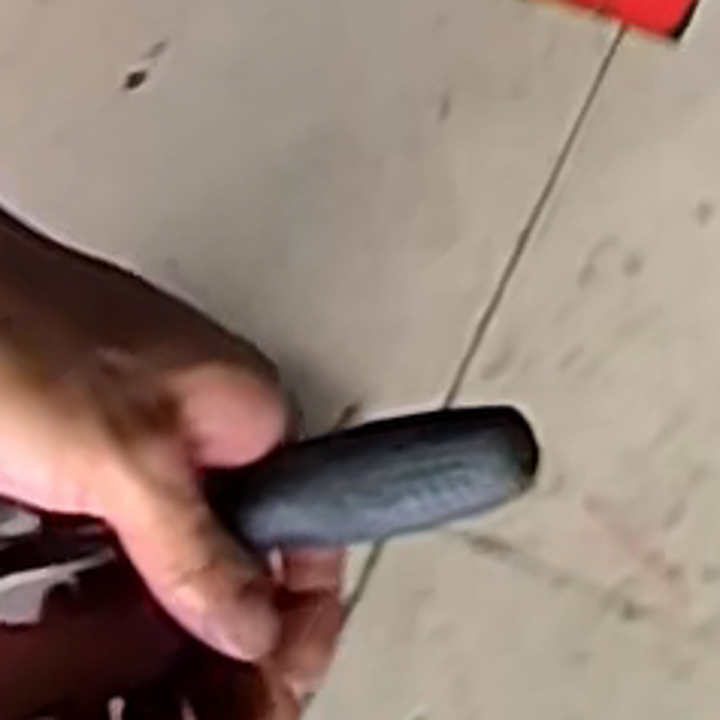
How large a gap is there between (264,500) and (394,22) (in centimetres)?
130.8

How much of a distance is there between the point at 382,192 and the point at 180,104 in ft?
0.746

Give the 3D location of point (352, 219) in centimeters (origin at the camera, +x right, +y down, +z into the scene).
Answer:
(-0.7, -13.6, 168.3)

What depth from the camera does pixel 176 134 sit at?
5.680 feet

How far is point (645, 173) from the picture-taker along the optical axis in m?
1.684

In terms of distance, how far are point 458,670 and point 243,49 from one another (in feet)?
2.123

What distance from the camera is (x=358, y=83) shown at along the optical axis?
172.0 cm

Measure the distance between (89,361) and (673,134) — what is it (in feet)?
4.340

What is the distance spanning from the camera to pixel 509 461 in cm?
45.2

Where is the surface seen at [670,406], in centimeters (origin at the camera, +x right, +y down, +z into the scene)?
(29.5, 4.5, 164.8)

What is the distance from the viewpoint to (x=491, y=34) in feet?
5.622

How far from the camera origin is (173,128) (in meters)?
1.736

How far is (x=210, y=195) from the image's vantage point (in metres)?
1.705

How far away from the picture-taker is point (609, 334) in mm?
1674

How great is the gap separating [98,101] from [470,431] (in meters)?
1.353

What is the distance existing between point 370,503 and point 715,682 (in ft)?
3.876

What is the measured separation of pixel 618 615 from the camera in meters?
1.596

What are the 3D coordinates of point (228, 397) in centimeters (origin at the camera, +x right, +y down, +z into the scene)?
(-3.4, 1.0, 46.4)
